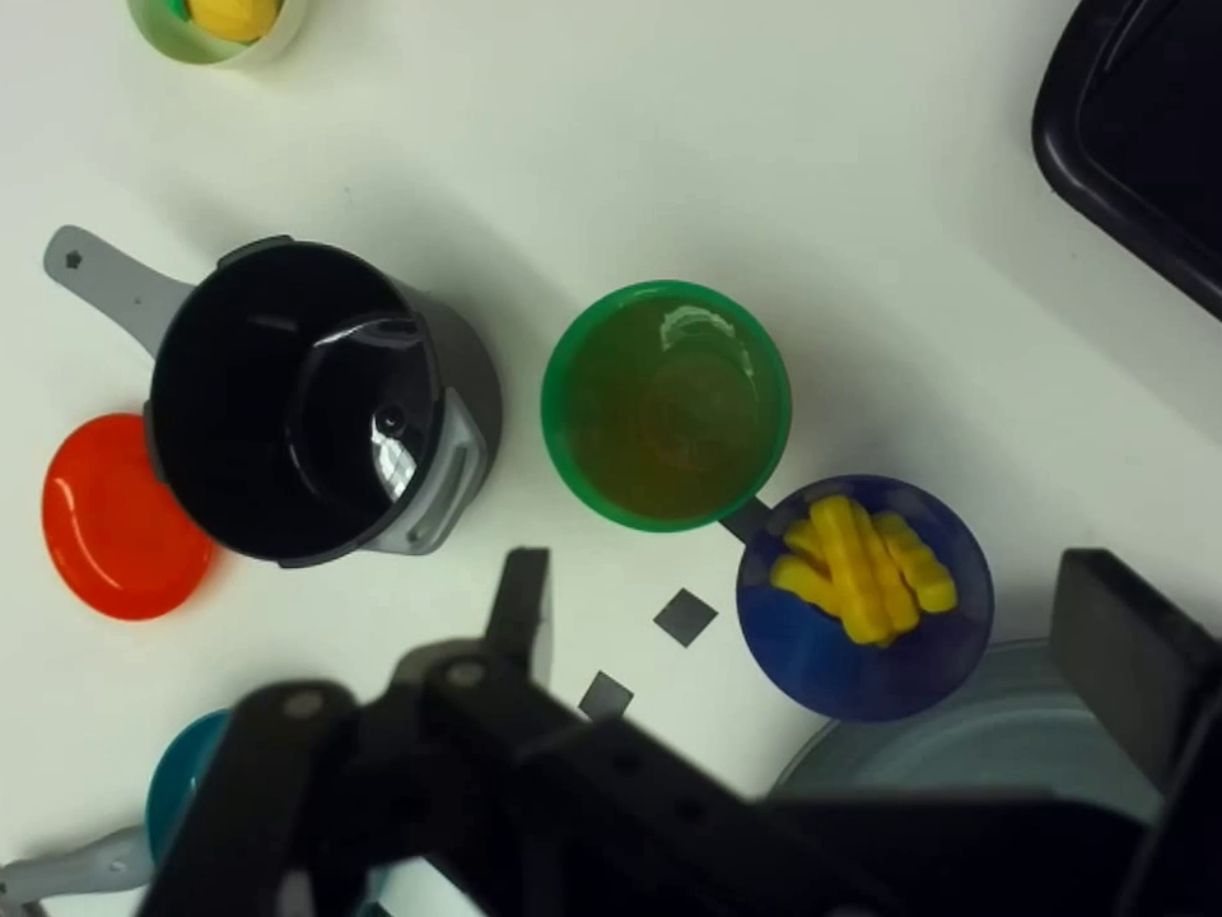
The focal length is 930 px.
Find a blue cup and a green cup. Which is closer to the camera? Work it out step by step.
Blue cup: pixel (853, 683), depth ≈ 31.1 cm
Green cup: pixel (667, 380), depth ≈ 36.7 cm
Depths: 31.1 < 36.7
Closer to the camera: blue cup
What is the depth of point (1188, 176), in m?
0.327
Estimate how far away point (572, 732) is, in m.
0.097
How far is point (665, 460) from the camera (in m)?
0.359
